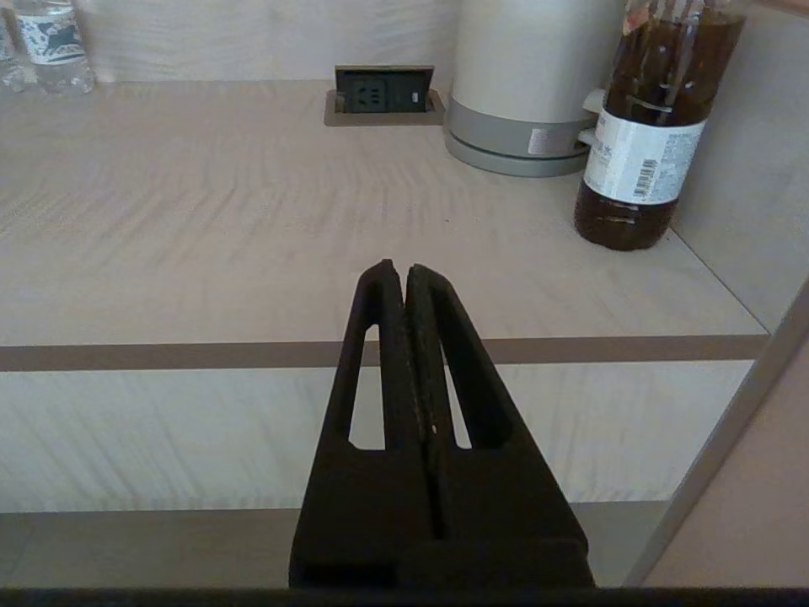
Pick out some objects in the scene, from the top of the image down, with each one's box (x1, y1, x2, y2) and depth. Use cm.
clear plastic bottle: [13, 0, 95, 94]; 61.5 cm
brown plastic bottle: [575, 0, 747, 250]; 29.7 cm
black power outlet: [336, 66, 433, 113]; 60.4 cm

